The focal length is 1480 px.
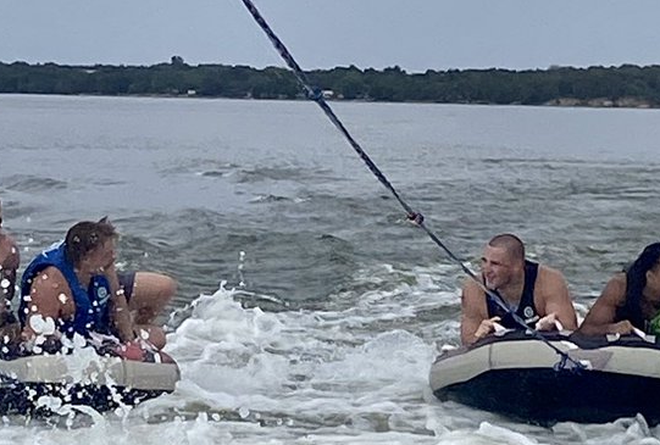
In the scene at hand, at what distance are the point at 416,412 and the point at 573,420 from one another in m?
0.97

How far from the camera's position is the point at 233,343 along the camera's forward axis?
11.4 meters

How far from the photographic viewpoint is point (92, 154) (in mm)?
38401

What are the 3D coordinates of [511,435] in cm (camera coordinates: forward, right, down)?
(857, 105, 123)

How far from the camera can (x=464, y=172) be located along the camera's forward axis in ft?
98.3

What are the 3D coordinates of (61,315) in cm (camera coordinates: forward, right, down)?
(894, -163, 56)

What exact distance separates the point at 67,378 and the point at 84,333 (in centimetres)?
44

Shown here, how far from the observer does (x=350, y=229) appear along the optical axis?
63.2 ft

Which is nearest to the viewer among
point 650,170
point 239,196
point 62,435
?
point 62,435

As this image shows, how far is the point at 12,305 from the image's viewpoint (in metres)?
9.19

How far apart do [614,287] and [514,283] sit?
63 centimetres

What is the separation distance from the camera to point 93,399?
875 centimetres

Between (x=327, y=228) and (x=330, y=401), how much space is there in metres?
9.96

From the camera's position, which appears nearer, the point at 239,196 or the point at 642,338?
the point at 642,338

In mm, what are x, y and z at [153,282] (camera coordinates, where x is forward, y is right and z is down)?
(9943, -1190, 401)

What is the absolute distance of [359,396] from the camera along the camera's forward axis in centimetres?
969

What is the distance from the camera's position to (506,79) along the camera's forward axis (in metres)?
78.2

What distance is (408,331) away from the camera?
12.5 meters

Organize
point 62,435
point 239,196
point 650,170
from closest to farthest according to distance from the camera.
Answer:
1. point 62,435
2. point 239,196
3. point 650,170

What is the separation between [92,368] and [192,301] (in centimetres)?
473

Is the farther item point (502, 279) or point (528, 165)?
point (528, 165)

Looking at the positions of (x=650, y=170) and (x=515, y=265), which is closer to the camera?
(x=515, y=265)

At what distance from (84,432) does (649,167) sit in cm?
2609
